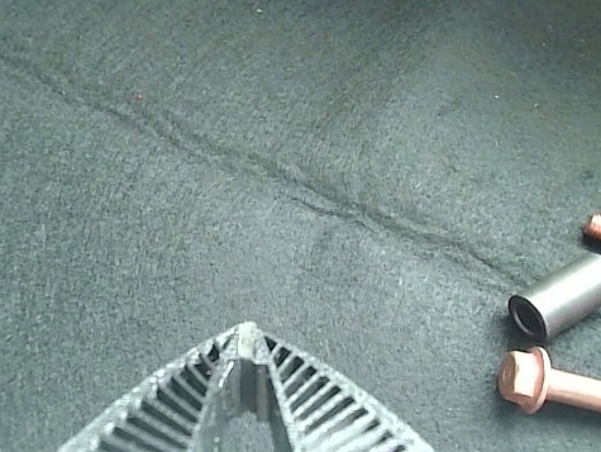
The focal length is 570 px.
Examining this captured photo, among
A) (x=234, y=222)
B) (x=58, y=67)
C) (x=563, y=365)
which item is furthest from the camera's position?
(x=58, y=67)

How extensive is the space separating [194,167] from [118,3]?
0.345ft

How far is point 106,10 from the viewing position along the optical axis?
0.271m

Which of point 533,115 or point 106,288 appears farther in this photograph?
point 533,115

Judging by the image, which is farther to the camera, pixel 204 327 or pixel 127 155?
pixel 127 155

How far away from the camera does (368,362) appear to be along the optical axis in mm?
183

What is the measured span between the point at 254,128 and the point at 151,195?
0.164ft

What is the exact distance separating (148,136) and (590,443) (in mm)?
191

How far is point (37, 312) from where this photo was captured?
0.631ft

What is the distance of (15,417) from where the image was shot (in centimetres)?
17.5

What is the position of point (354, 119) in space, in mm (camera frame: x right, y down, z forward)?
(22, -44, 237)

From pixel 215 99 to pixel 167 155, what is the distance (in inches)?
1.33

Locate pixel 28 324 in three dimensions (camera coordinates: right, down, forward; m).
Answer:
(-0.090, 0.033, 0.190)

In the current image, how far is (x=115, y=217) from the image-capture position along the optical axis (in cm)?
21.2

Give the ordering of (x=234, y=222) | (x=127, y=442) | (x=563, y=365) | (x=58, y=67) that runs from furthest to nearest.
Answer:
(x=58, y=67), (x=234, y=222), (x=563, y=365), (x=127, y=442)

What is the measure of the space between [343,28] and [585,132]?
0.114 metres

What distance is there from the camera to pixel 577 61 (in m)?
0.255

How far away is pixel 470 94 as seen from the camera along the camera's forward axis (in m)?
0.244

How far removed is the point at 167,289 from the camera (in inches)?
7.73

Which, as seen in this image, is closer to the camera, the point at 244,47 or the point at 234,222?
the point at 234,222

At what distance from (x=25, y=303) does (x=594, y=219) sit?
20.1 cm

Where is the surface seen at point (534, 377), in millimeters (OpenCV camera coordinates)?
(69, 45, 167)

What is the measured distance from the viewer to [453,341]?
0.187 meters
